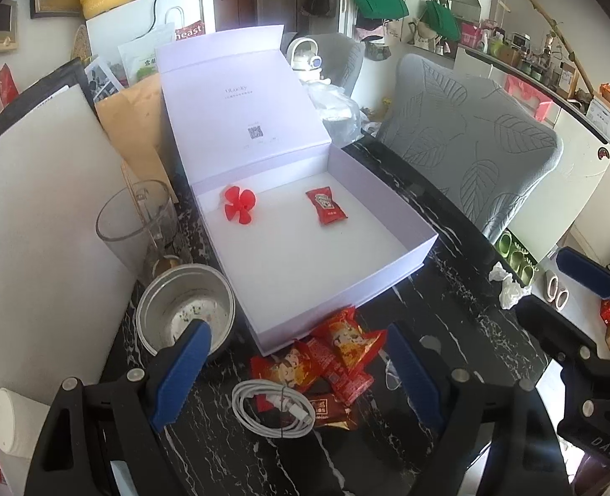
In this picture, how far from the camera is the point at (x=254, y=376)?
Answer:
Its depth is about 21.5 centimeters.
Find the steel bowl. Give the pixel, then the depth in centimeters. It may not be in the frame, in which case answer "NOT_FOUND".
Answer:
(x=183, y=310), 25.4 centimeters
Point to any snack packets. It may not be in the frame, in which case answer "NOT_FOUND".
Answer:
(x=342, y=357)
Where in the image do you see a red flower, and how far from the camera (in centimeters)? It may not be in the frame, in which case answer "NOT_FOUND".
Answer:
(x=239, y=206), 32.8 centimeters
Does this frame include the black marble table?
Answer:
Yes.
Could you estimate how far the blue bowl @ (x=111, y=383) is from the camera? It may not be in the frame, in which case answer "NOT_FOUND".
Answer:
NOT_FOUND
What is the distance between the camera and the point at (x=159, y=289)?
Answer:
It's about 22.3 centimeters away.
